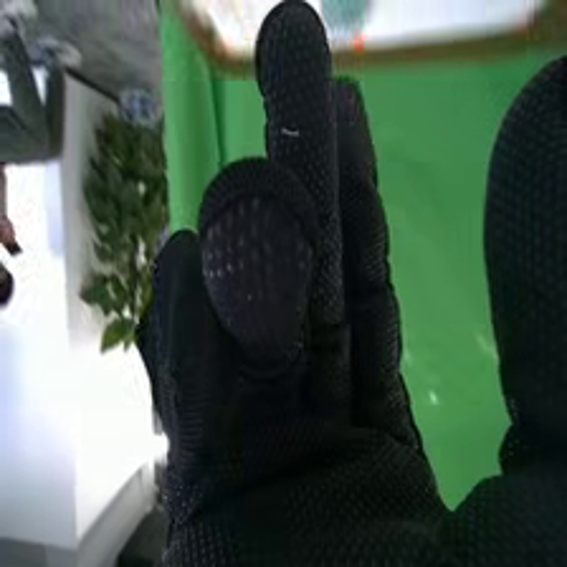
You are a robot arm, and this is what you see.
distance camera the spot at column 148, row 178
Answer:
2520mm.
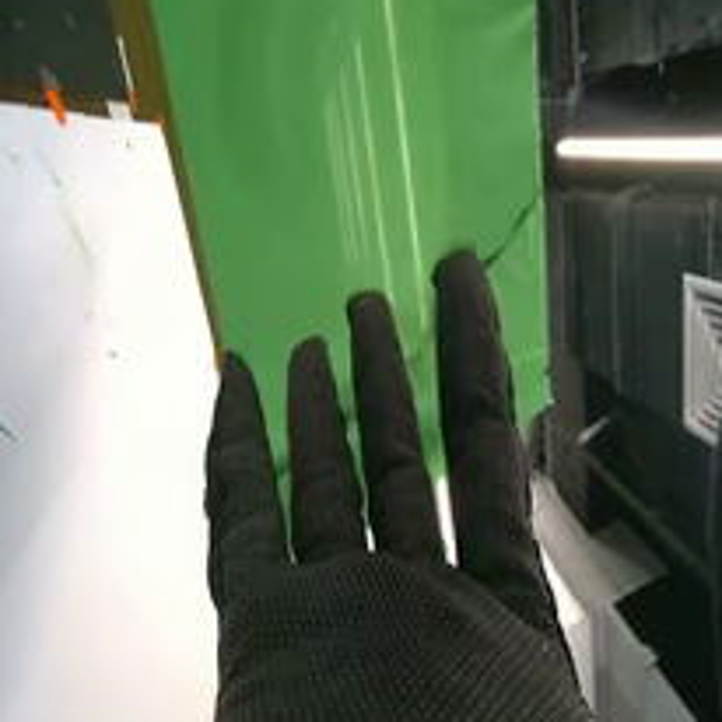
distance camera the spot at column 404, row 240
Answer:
1382mm.
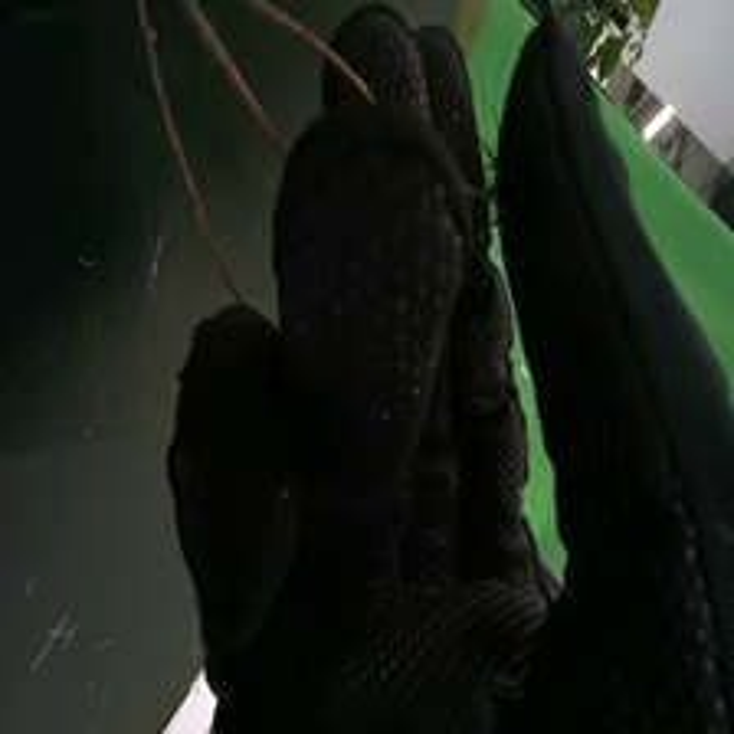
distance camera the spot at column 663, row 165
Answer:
1130mm.
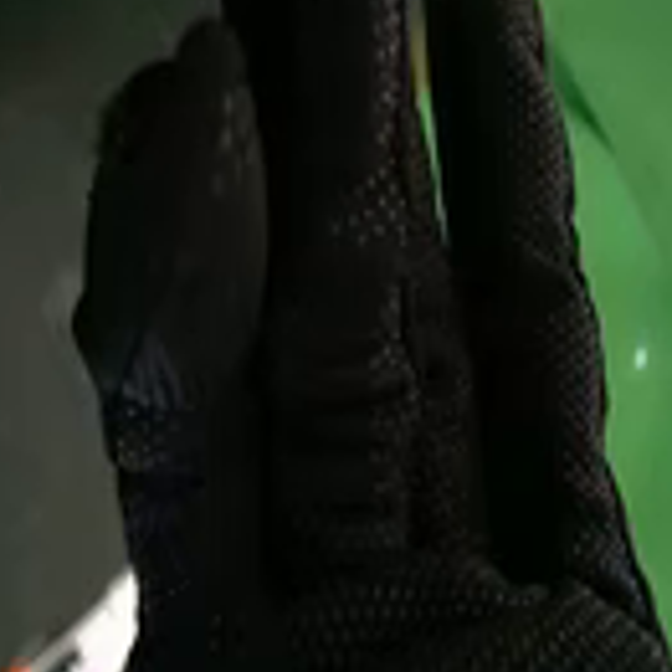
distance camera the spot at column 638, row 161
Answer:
1217mm.
